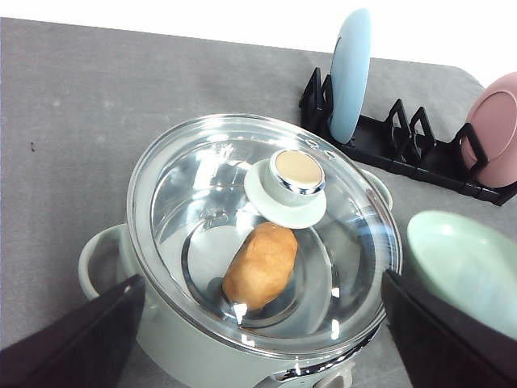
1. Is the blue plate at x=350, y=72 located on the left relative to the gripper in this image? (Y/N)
N.
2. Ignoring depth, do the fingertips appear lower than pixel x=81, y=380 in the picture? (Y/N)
N.
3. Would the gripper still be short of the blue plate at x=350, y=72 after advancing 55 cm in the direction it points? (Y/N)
N.
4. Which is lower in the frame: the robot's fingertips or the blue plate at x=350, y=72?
The robot's fingertips.
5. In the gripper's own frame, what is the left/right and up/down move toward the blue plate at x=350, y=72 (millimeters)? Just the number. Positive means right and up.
116, 51
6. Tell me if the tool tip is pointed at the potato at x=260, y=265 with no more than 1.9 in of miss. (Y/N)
N.
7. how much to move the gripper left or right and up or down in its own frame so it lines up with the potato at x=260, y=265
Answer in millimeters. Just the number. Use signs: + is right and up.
-5, -102
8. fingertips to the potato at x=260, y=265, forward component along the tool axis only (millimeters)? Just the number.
177
